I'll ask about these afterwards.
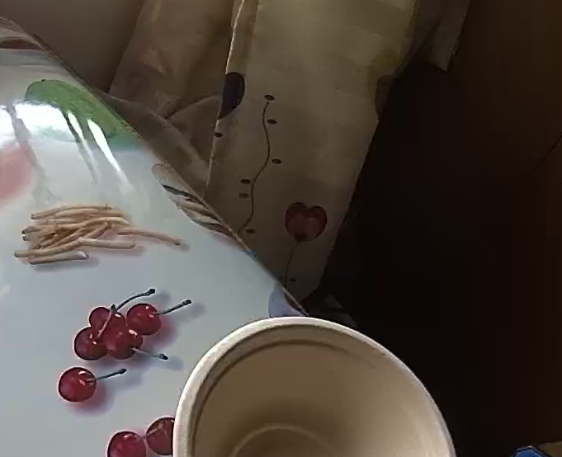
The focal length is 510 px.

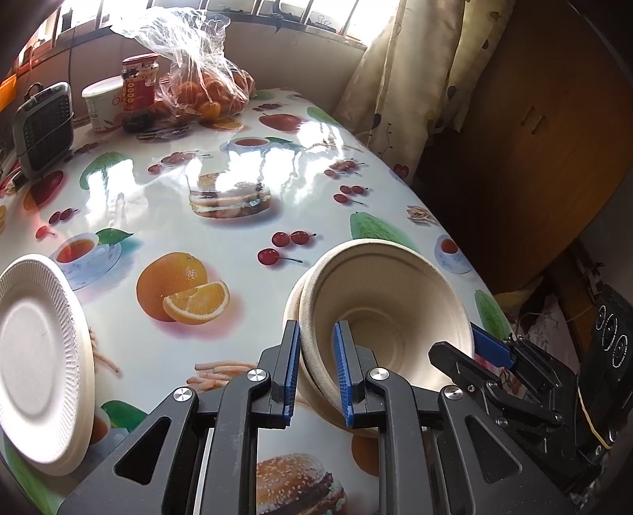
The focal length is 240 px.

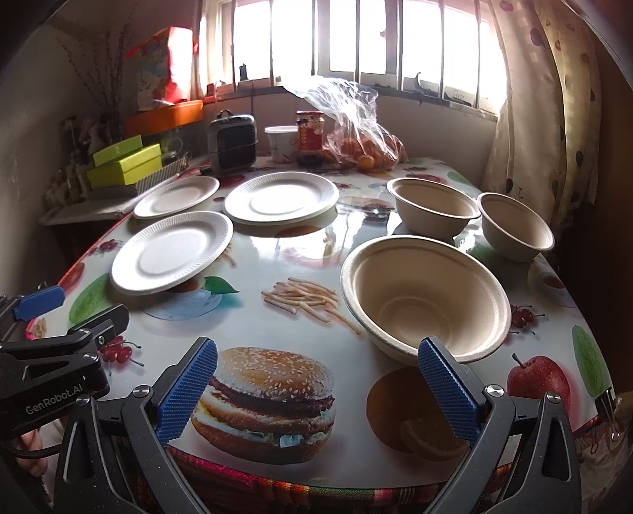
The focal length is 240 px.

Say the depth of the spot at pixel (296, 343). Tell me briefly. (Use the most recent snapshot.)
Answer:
Estimated at 18 cm.
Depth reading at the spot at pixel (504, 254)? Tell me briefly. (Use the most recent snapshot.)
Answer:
Close to 25 cm.
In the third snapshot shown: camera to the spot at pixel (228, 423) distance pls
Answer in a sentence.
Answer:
I'd estimate 12 cm.
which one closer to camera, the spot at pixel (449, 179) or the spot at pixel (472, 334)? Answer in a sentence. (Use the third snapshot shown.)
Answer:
The spot at pixel (472, 334) is closest.
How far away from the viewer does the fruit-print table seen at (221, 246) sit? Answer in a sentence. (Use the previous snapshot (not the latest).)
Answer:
That's 21 cm.
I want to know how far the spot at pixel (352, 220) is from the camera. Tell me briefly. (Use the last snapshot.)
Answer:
Roughly 32 cm.
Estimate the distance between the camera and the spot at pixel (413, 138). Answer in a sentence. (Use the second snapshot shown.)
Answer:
That's 52 cm.
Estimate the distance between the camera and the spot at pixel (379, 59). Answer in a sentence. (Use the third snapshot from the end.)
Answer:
It's 44 cm away.
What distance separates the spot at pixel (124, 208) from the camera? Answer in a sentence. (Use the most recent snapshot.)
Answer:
Its depth is about 43 cm.
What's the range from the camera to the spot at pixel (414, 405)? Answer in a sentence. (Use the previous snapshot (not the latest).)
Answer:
Its depth is about 6 cm.
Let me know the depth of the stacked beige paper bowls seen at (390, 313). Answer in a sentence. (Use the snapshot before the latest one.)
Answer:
That's 19 cm.
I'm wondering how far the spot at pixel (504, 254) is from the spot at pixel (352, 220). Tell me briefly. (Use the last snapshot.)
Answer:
Around 22 cm.
